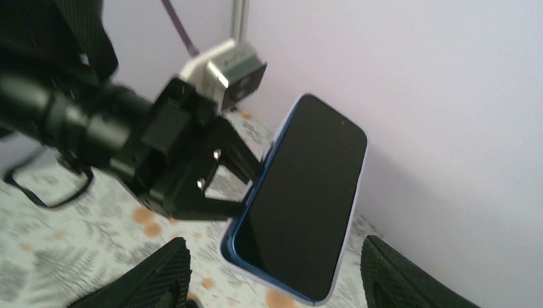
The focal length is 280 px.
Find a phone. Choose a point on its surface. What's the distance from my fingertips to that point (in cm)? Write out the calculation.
Where the fingertips would meet: pixel (278, 254), depth ≈ 9.5 cm
Phone: pixel (282, 245), depth ≈ 16.3 cm
Ahead = object depth − fingertip depth = 16.3 − 9.5 = 6.8 cm
Right of the fingertips ≈ 0.4 cm
Down from the fingertips ≈ 1.9 cm
Distance = √(ahead² + right² + down²) = √(6.8² + 0.4² + 1.9²) = 7.1 cm
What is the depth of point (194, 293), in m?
0.428
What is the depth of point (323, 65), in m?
0.551
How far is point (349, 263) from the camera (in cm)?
51.3
